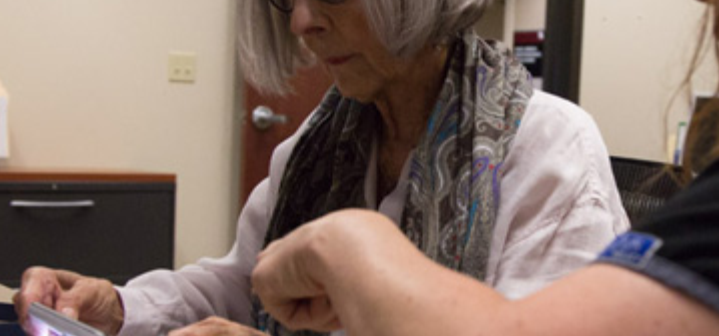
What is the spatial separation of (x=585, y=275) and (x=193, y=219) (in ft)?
12.4

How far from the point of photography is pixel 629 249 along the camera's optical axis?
57cm

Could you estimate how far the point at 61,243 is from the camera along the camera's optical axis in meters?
3.29

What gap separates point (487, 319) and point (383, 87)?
0.95m

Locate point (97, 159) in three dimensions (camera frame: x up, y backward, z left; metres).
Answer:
(0.04, -4.03, 0.99)

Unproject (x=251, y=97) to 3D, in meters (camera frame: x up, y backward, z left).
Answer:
(0.28, -4.13, 0.42)

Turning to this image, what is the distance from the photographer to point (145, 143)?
4126mm

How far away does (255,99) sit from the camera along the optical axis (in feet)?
13.5

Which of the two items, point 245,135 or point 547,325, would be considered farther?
point 245,135

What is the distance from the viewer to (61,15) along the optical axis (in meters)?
3.91

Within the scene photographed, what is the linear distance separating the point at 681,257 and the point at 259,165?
3.70 m

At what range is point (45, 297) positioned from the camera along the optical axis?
1.37 metres

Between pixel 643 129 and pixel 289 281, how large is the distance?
3.21 m

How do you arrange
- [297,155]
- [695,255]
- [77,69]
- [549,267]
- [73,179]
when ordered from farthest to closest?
[77,69]
[73,179]
[297,155]
[549,267]
[695,255]

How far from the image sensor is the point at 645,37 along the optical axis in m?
3.79

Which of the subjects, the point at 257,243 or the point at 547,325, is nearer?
the point at 547,325

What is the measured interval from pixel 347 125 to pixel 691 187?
1032 mm

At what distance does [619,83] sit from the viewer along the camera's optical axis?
3885 mm

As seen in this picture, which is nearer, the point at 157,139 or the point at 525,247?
the point at 525,247

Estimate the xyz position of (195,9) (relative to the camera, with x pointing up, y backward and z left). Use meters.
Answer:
(0.64, -4.18, 0.65)

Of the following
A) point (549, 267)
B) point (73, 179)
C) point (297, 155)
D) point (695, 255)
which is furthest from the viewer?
point (73, 179)

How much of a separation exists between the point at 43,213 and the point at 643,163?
2192 millimetres

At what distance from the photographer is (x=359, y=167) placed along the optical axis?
5.07 ft
